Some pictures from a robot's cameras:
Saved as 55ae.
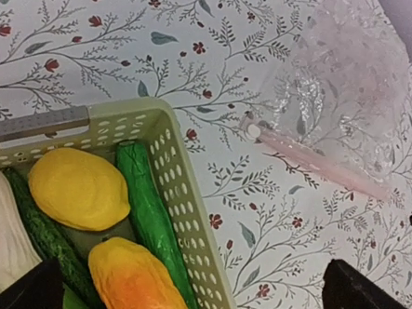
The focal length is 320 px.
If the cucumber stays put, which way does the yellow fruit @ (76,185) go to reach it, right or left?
right

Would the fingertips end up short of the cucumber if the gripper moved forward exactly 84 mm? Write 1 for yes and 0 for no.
1

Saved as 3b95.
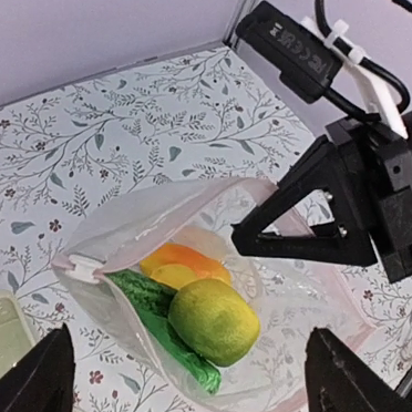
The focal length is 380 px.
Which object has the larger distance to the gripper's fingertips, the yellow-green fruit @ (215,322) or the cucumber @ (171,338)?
the cucumber

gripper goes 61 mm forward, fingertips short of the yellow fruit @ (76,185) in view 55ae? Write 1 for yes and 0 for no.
1

